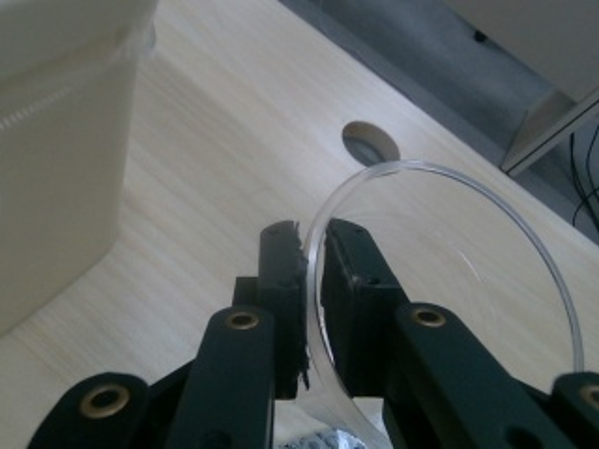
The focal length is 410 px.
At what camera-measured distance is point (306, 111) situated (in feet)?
1.007

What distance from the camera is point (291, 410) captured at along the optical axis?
0.192 metres

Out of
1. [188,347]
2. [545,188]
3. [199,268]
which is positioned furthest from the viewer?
[545,188]

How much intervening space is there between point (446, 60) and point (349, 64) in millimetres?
1649

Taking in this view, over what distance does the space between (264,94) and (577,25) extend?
1.286 metres

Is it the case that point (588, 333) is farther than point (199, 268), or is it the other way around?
point (588, 333)

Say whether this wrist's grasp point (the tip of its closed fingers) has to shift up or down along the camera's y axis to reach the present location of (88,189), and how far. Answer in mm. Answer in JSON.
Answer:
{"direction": "up", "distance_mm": 19}

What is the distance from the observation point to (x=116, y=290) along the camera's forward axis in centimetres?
18.9

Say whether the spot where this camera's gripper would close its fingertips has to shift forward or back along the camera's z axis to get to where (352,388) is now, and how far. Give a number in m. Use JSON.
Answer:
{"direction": "back", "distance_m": 0.032}

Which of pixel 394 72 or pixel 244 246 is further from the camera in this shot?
pixel 394 72

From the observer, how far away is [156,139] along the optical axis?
24.2 centimetres

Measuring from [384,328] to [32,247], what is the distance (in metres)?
0.120

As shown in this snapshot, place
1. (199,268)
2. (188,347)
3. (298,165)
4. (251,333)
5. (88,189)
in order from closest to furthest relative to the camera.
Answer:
(251,333) → (88,189) → (188,347) → (199,268) → (298,165)

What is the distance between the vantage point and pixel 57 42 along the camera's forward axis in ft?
0.262

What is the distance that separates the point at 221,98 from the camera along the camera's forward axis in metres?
0.281

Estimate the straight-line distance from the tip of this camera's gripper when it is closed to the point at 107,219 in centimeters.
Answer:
10.1

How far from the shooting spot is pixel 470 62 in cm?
186.9

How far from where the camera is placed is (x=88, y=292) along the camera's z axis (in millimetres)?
183

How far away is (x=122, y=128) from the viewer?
0.131m

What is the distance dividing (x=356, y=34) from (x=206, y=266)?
5.386 ft

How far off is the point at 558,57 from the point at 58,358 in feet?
4.944

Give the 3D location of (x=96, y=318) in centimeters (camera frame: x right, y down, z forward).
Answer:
(-9.3, 4.3, 17.9)

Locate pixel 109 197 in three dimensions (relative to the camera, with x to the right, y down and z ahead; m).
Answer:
(-0.076, -0.011, 0.158)

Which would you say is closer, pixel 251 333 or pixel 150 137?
pixel 251 333

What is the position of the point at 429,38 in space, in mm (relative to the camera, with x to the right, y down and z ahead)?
(575, -829, 1843)

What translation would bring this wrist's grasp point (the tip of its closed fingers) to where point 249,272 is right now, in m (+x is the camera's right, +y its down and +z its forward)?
(-0.029, 0.019, 0.108)
